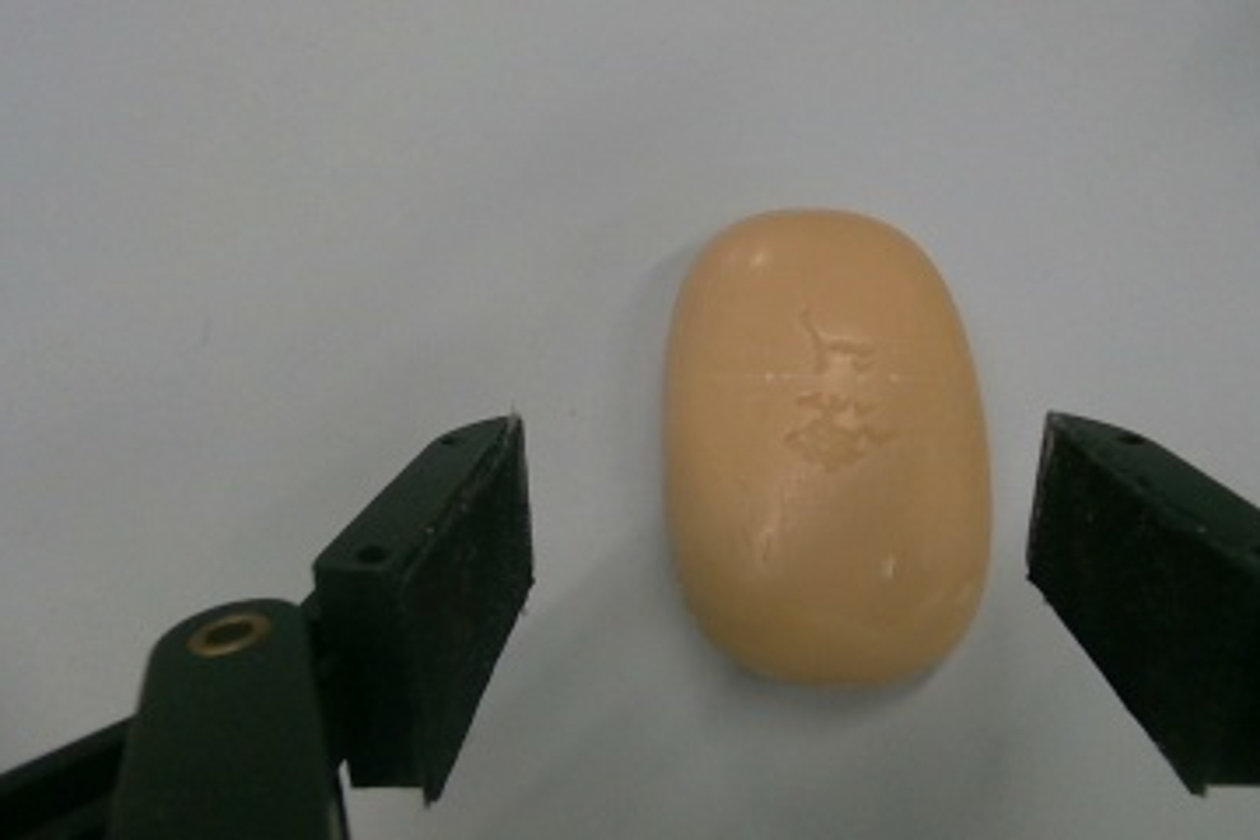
The width across the soap seen at (824, 428) works out to 5.5cm.
End to end, the soap seen at (824, 428) spans about 8.8cm.
